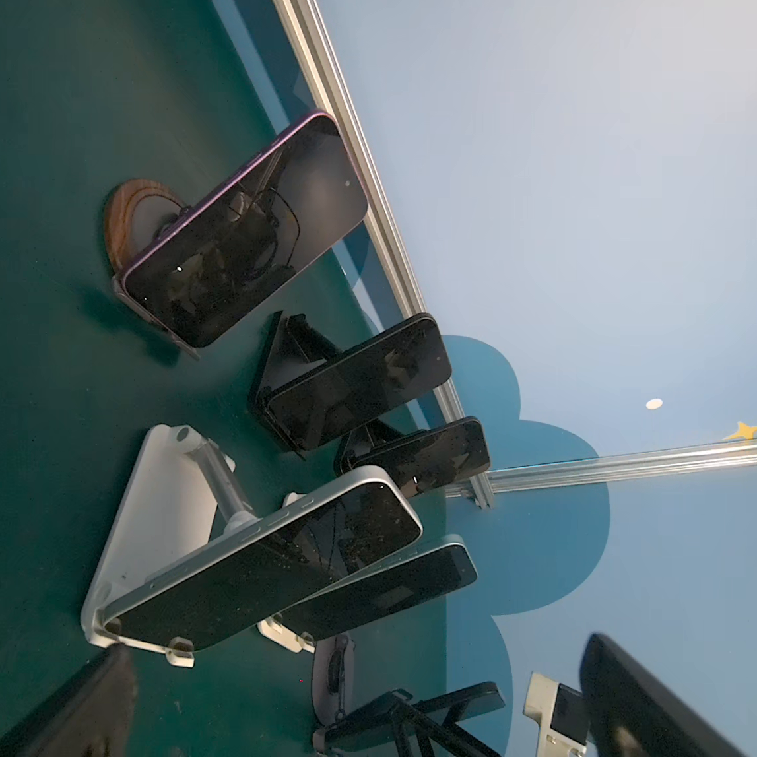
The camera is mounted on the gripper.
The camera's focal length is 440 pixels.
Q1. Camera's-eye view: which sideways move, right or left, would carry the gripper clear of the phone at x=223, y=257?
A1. Right.

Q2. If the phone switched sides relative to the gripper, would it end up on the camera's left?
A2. No.

